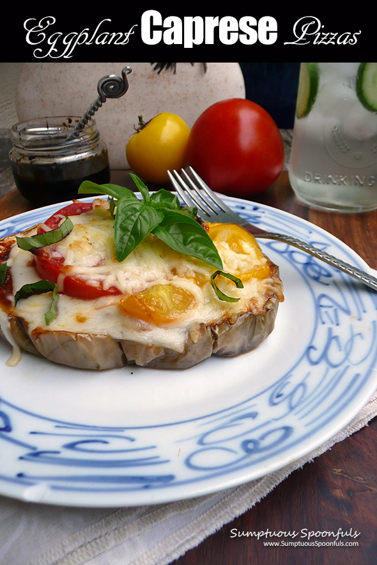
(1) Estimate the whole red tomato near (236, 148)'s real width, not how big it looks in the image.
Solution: To grasp the whole red tomato near (236, 148), the gripper must open about 74 mm.
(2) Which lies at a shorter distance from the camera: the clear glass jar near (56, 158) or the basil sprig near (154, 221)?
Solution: Of the clear glass jar near (56, 158) and the basil sprig near (154, 221), the lower depth value goes to the basil sprig.
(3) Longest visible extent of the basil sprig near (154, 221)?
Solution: Taking its longest dimension, the basil sprig near (154, 221) measures about 83 mm.
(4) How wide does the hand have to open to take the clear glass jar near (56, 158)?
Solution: To fit around the clear glass jar near (56, 158), the fingers should spread 69 mm.
